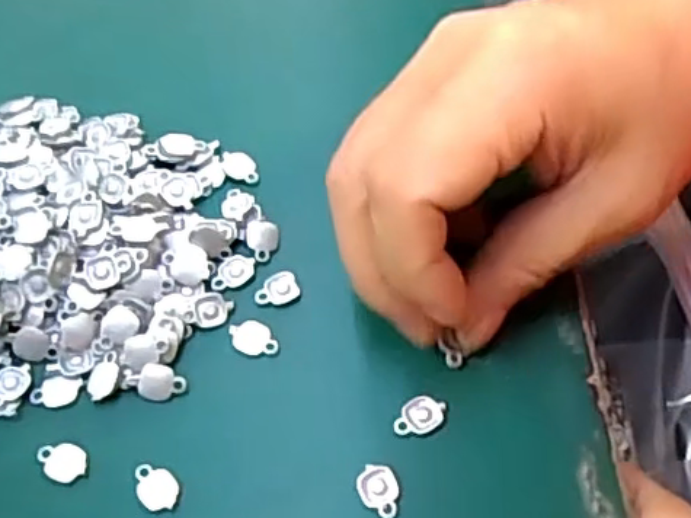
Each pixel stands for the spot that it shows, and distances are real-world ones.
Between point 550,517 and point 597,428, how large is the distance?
2.7cm

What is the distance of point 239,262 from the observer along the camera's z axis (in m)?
0.252

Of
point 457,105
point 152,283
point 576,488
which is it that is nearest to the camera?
point 457,105

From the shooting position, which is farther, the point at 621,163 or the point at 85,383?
the point at 85,383

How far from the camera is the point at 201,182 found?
0.267 metres

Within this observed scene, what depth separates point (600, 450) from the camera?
0.725 feet

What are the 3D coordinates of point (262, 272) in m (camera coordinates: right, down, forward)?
(-0.024, 0.004, 0.251)

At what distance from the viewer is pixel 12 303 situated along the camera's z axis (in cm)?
23.8

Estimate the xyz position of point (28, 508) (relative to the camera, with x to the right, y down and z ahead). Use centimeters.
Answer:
(-8.2, 6.4, 21.8)

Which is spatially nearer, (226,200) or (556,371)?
(556,371)

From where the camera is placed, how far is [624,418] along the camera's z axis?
341 mm

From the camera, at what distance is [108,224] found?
246 millimetres

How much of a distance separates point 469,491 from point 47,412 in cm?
11.5

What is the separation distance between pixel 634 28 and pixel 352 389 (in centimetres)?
11.6

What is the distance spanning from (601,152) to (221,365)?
0.378 ft

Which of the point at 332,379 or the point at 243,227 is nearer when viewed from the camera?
the point at 332,379

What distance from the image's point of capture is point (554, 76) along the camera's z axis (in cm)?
18.9

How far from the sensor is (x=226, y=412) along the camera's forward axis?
23.0 cm

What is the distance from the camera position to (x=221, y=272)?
0.251 metres

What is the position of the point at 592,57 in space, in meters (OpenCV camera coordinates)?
(0.056, -0.046, 0.194)

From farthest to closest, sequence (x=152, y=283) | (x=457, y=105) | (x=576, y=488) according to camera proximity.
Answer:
1. (x=152, y=283)
2. (x=576, y=488)
3. (x=457, y=105)

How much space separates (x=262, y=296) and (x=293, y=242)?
0.065ft
